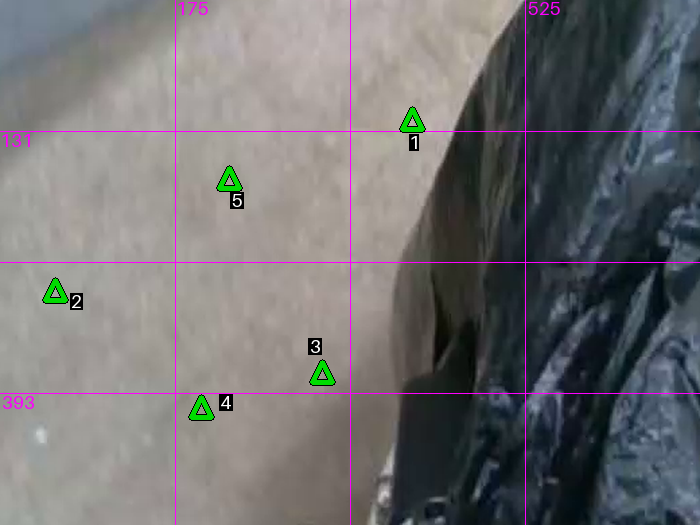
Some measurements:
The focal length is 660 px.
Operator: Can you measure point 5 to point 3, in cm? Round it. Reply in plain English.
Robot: The Euclidean distance from point 5 to point 3 measures 11 centimetres.
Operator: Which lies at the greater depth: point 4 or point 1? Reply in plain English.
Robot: When point 4 and point 1 are compared by camera distance, the farther is point 1.
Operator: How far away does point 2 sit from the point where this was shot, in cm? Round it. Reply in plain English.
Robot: Point 2 is at a depth of 39 centimetres.
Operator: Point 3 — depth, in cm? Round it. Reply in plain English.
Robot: Looking through the camera, point 3 is about 41 centimetres away.
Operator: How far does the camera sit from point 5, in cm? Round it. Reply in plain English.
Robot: The depth at point 5 is 44 centimetres.
